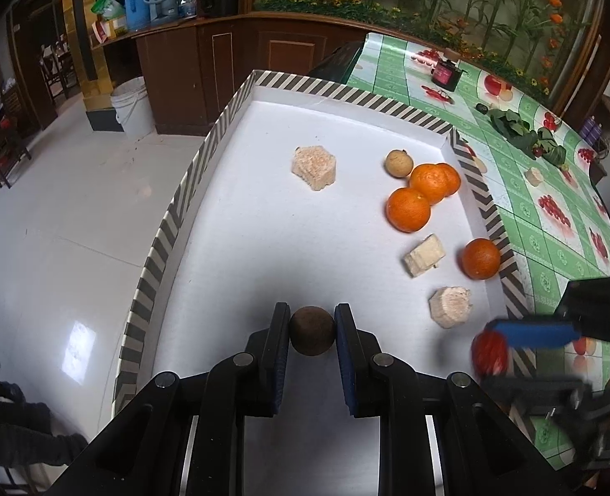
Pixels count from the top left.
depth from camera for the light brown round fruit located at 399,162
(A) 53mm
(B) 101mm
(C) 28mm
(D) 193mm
(D)

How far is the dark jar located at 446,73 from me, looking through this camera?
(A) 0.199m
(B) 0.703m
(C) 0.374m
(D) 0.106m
(C)

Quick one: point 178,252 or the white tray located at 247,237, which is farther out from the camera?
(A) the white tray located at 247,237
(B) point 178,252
(A)

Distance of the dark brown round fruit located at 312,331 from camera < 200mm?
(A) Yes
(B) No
(A)

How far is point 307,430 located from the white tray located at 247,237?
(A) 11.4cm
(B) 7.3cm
(A)

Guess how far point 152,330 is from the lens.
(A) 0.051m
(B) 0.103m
(B)

